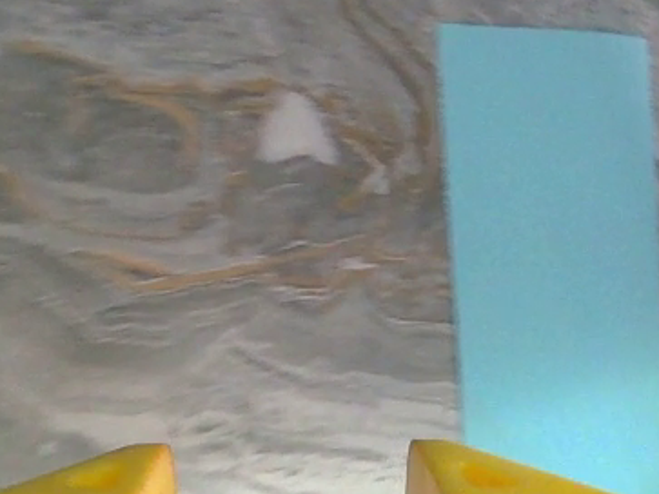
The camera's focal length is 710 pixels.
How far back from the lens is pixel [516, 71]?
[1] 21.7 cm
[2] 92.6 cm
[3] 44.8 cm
[1]
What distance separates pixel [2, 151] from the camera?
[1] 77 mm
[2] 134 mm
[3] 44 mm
[2]
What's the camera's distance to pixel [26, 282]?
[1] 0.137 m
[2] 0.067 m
[1]
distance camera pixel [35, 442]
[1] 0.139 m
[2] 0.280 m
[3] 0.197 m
[1]
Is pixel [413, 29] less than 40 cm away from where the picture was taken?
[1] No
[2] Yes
[2]
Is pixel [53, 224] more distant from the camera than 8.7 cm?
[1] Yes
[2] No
[1]
